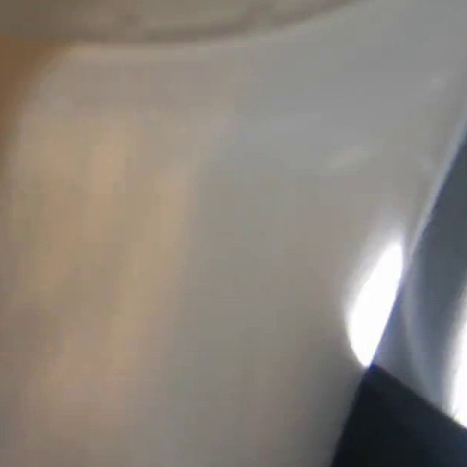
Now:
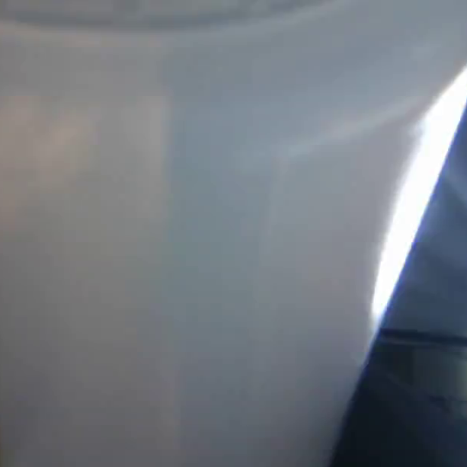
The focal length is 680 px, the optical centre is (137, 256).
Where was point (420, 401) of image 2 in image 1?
on the gripper
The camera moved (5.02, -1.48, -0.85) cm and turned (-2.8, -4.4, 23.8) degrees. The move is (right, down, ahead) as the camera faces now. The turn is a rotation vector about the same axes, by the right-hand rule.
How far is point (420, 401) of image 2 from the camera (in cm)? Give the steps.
Match in image 1: it moves with the camera, so can't triangulate
Depth ≈ 9.7 cm
